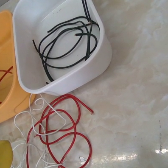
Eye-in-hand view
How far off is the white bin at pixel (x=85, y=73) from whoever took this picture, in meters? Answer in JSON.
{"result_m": 0.242}
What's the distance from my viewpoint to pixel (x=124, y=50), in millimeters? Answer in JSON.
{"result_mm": 272}
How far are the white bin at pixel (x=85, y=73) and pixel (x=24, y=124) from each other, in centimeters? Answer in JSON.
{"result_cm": 17.8}
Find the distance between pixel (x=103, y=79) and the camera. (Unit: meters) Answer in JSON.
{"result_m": 0.274}
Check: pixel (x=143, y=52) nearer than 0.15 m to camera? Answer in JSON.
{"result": false}
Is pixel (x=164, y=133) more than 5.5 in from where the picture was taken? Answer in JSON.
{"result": true}
